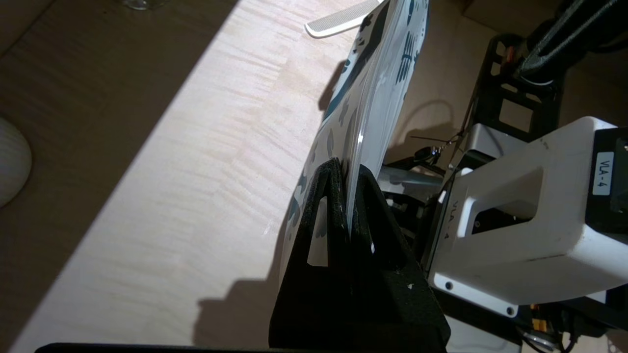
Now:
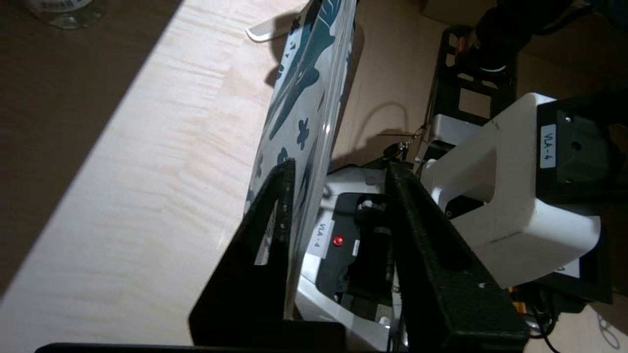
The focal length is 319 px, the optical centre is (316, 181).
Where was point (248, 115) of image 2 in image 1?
[300, 109]
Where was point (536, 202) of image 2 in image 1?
[584, 228]
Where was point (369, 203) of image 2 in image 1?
[390, 202]
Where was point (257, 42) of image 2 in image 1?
[314, 38]
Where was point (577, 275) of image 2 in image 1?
[603, 301]
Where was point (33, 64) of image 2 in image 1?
[105, 42]
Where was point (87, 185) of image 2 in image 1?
[147, 163]
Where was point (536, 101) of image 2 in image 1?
[595, 125]
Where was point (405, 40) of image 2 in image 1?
[442, 40]
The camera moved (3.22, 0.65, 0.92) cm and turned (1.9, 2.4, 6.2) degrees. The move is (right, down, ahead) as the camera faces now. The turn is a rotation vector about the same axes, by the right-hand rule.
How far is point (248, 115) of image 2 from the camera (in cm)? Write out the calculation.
Match in image 1: (300, 109)
Lens distortion: small
Without the rotation = (300, 109) rotated by (-1.9, -2.4, -6.2) degrees = (280, 123)
Shift in x = 280 - 248 = 32 px
Pixels from centre = 280 - 316 = -36 px
Depth = (focal length · move right - pixels from centre · move ahead) / shift = (319 · 3.22 - (-36) · 0.92) / 32 = (1027.18 - (-33.12)) / 32 = 1060.3 / 32 = 33.1 cm
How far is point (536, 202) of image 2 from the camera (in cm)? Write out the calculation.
Match in image 1: (584, 228)
Lens distortion: small
Without the rotation = (584, 228) rotated by (-1.9, -2.4, -6.2) degrees = (567, 209)
Shift in x = 567 - 536 = 31 px
Pixels from centre = 567 - 316 = 251 px
Depth = (focal length · move right - pixels from centre · move ahead) / shift = (319 · 3.22 - 251 · 0.92) / 31 = (1027.18 - 230.92) / 31 = 796.26 / 31 = 25.7 cm
